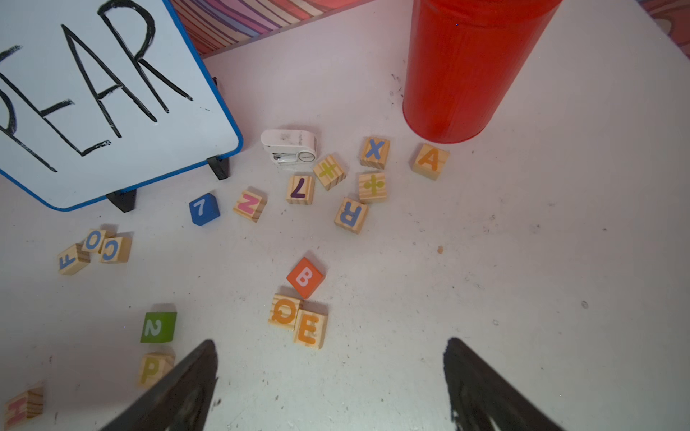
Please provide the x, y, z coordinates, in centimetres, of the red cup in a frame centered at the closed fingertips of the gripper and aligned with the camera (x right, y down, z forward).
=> 10.6, -17.5, 8.8
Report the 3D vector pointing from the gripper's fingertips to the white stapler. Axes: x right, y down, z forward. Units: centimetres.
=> -5.2, -12.9, 19.6
